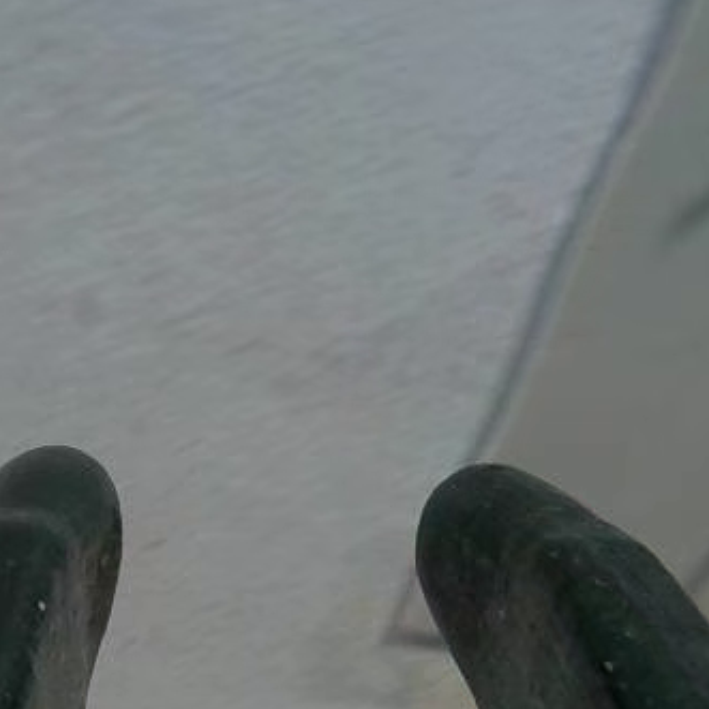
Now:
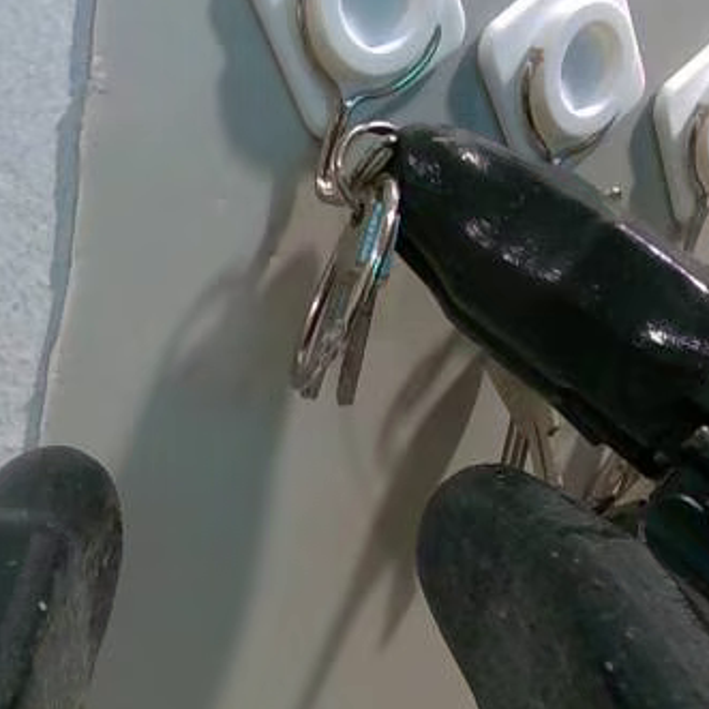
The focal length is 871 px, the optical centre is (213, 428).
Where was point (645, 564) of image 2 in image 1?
on the gripper
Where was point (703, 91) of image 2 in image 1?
out of view
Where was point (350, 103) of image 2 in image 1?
out of view
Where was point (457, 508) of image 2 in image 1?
on the gripper
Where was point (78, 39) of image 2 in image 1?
out of view
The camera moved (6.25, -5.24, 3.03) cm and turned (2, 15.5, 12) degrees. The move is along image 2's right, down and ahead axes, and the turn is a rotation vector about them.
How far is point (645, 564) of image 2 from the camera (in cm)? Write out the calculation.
In image 1: it moves with the camera, so can't triangulate
Depth by eye: about 7.3 cm
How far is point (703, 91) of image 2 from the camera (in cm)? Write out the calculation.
In image 1: out of view, so can't triangulate
Depth by eye: about 21.4 cm
